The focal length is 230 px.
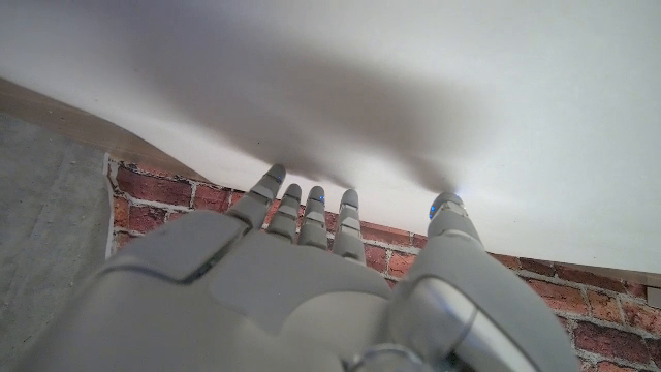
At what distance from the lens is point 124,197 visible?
50.9cm

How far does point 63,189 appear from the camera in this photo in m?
0.42

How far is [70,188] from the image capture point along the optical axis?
1.402 ft

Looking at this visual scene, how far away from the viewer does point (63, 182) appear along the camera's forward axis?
0.42 meters

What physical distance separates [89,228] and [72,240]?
28 millimetres

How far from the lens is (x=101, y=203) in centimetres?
47.3

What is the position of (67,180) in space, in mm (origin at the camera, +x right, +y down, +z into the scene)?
(-490, -23, 421)

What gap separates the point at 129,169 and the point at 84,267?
0.21 meters

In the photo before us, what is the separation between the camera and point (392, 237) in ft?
1.97

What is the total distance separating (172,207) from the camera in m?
0.59

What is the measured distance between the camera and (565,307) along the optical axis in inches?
21.44

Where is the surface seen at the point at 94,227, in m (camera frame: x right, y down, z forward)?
(-0.488, 0.063, 0.466)

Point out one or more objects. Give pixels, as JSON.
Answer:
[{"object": "foam", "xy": [413, 93]}]
